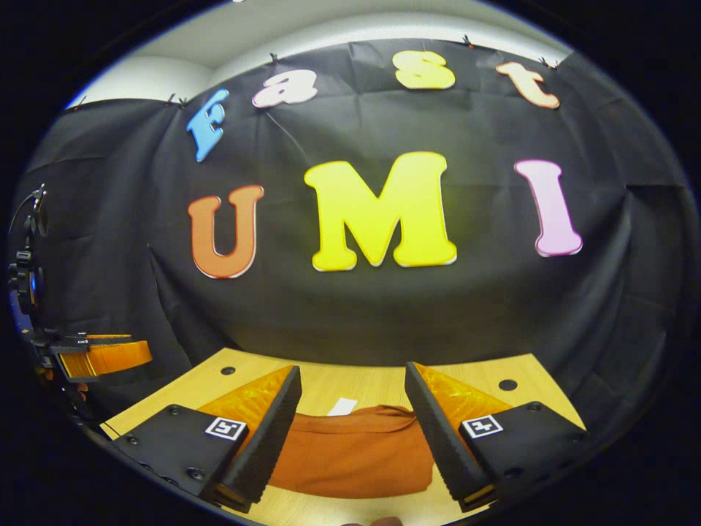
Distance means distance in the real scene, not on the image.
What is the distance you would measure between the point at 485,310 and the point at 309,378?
0.565 metres

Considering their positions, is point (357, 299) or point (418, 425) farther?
point (357, 299)

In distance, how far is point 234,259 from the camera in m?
0.704

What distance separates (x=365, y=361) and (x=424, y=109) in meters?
0.930

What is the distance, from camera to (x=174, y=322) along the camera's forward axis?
746 mm

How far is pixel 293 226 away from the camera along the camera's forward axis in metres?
0.677

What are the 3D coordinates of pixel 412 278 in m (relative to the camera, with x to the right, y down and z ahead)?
(0.163, 0.047, 0.600)

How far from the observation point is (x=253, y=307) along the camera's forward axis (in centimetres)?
71.9

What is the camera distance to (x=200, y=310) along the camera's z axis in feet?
2.513

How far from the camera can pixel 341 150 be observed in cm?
62.4

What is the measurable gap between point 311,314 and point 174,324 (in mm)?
633

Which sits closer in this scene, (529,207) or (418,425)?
(418,425)

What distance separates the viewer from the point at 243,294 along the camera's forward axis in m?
0.716

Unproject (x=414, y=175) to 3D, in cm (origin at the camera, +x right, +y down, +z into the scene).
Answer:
(17.2, -26.8, 57.6)

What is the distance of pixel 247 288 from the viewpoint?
0.712 m

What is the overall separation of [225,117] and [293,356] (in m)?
1.104

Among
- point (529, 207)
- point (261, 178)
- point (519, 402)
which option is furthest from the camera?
point (261, 178)
